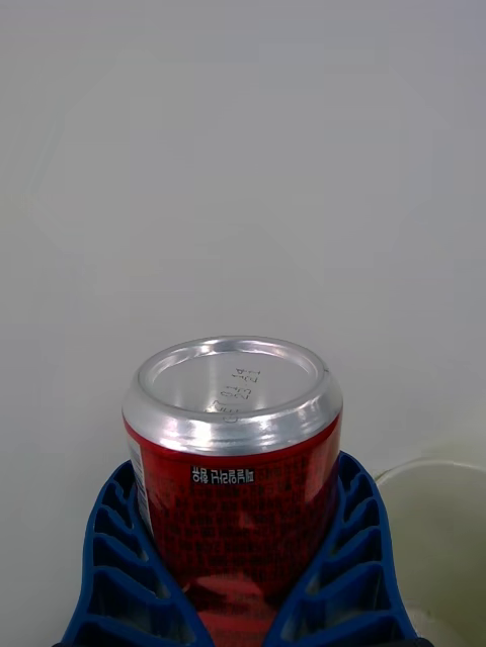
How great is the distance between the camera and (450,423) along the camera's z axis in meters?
0.369

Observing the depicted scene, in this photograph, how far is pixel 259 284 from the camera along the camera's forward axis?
24.6 cm

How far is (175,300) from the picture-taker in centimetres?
22.9

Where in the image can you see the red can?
[233,485]

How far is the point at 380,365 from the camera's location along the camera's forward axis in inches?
12.18

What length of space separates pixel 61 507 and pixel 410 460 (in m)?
0.295

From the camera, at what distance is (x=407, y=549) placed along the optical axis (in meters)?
0.410

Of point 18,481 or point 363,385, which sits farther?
point 363,385

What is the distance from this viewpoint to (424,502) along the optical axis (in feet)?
1.279

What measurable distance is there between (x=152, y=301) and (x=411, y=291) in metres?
0.188

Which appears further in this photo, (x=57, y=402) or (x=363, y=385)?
(x=363, y=385)

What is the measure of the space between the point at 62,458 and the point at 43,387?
46 millimetres

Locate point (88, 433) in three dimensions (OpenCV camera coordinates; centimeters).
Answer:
(-8.8, 6.2, 22.9)

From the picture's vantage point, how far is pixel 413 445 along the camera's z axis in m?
0.360

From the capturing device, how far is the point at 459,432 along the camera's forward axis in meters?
0.377

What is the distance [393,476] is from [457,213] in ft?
0.794

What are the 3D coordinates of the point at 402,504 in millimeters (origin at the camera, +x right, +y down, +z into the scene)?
(157, 175, 386)

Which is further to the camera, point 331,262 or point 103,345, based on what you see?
point 331,262
